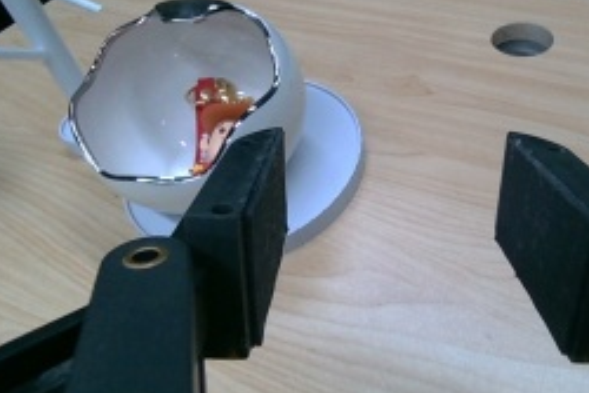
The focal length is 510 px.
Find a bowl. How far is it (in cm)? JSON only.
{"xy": [196, 81], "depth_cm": 36.8}
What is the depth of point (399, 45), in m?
0.443
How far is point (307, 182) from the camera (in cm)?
32.9
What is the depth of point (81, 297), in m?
0.309
